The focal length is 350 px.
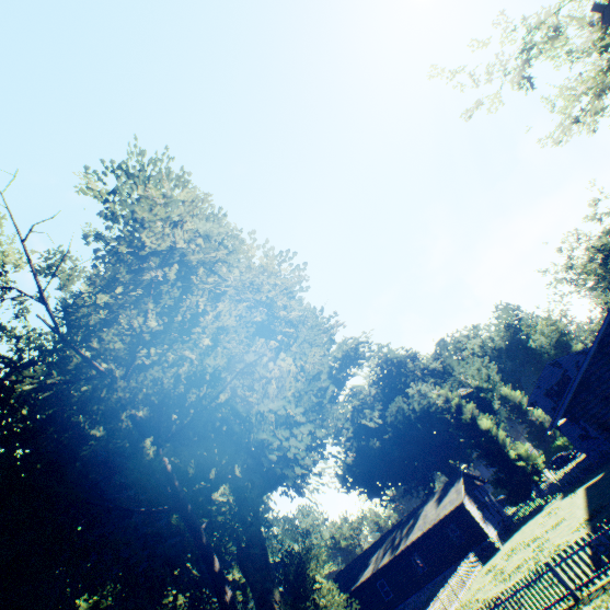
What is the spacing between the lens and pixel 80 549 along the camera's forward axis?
1339 cm

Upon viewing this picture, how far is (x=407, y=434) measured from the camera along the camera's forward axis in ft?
170

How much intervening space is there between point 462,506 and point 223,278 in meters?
32.5

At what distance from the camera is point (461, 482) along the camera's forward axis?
37.7 meters

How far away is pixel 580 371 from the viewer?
19.0 meters

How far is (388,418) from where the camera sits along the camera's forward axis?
5198cm

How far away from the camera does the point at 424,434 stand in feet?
166

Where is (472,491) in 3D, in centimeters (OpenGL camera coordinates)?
(1817, -2019, -3967)

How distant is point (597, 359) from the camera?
1910cm

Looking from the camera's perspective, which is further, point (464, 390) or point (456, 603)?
point (464, 390)

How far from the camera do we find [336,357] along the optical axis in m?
42.9

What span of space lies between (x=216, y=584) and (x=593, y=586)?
45.2 ft

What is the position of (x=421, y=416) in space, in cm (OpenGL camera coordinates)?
(1651, -1587, -5147)

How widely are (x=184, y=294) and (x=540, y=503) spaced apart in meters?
39.9

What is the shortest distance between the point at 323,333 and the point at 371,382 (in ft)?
89.2

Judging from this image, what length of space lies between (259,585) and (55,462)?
1723cm

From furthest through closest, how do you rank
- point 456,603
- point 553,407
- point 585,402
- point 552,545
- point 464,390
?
point 464,390, point 553,407, point 456,603, point 552,545, point 585,402

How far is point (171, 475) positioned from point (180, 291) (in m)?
12.3

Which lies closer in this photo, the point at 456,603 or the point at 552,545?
the point at 552,545

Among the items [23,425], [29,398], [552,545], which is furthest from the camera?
[552,545]

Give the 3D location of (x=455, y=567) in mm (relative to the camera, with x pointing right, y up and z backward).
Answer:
(14164, -24880, -34772)

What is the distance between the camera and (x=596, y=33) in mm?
19561

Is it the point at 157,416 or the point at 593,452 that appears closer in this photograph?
the point at 157,416
